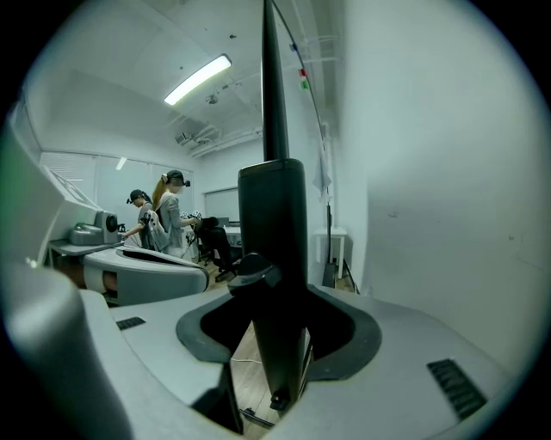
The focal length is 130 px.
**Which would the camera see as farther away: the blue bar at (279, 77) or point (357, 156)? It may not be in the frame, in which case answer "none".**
none

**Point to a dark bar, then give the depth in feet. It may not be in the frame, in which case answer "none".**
(274, 257), 0.3 feet

